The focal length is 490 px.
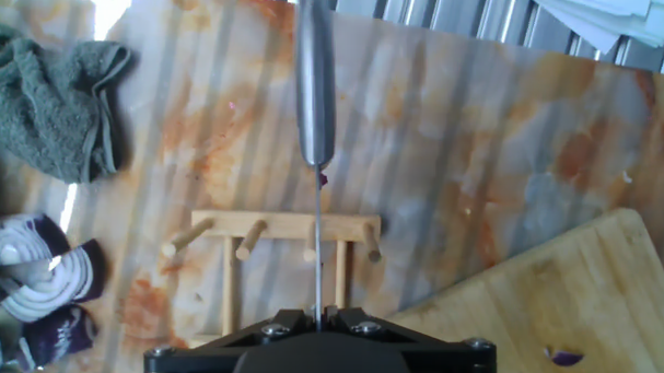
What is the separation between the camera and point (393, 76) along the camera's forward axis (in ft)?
1.332

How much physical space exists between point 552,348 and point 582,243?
0.092 metres

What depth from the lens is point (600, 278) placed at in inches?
16.22

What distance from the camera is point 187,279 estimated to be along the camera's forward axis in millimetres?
427

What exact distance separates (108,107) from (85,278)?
140mm

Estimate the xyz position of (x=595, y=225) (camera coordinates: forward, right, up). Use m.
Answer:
(0.407, 0.215, -0.032)

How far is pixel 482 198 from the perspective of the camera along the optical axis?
1.379 feet

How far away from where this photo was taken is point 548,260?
0.410 m

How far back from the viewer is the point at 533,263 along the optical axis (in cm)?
41.0

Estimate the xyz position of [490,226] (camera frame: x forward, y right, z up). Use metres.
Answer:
(0.424, 0.135, -0.034)

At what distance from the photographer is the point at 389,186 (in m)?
0.418

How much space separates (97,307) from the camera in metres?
0.430

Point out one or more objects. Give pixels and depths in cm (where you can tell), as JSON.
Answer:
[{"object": "small pale-wood peg rack", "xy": [276, 232], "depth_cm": 41.6}, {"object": "knife", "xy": [316, 174]}]

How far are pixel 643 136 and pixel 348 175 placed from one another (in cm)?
24.9

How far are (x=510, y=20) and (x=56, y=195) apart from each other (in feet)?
1.320
